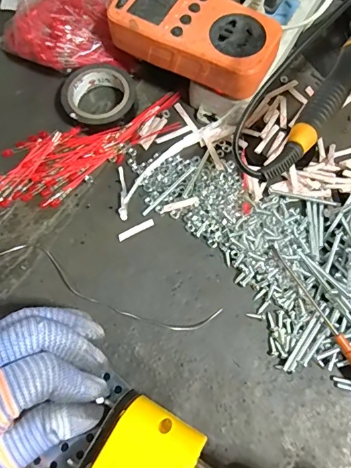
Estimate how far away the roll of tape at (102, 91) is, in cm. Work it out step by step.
Opposite edges: (59, 96), (136, 96)
Real size: about 6.6 cm
Size in pixels = 136 - 59 = 77 px
Focal length: about 400 px
Distance from the camera = focal length * real size / size in pixels = 400 * 6.6 / 77 = 34.3 cm
